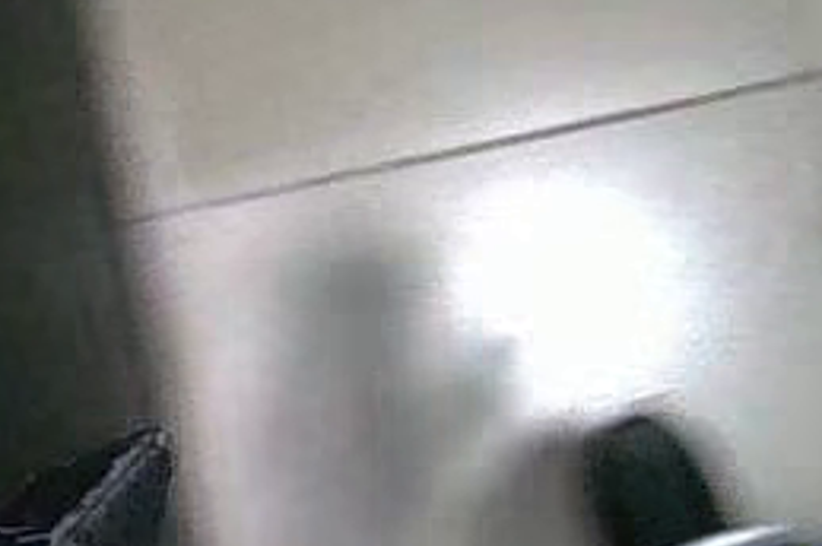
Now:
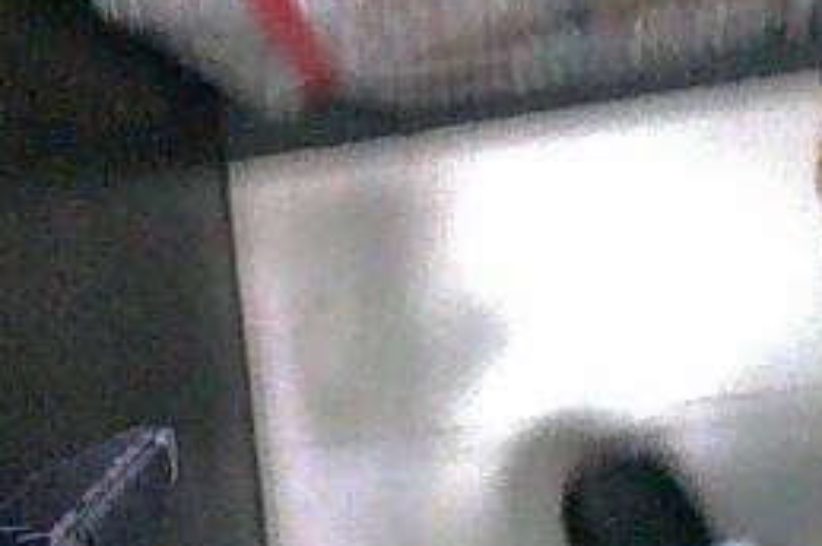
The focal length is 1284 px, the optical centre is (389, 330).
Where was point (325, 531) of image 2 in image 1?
[206, 281]
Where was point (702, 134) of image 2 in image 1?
out of view
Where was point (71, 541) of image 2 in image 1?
on the gripper
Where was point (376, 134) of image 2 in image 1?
out of view
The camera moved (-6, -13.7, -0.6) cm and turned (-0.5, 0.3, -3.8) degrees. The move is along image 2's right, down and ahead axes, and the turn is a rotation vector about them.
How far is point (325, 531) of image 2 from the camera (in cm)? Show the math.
Same point in image 1: (206, 281)
Lens distortion: small
Without the rotation = (206, 281) rotated by (0.5, -0.3, 3.8) degrees = (203, 257)
Shift in y = 257 - 531 = -274 px
Pixels from centre = 257 - 330 = -73 px
Depth = (focal length × move down - pixels from centre × move ahead) / shift = (1284 × (-13.7) - (-73) × (-0.6)) / (-274) = (-17590.8 - 43.8) / (-274) = -17634.6 / (-274) = 64.4 cm
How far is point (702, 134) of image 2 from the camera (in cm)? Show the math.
Same point in image 1: out of view, so can't triangulate
Depth ≈ 61.5 cm
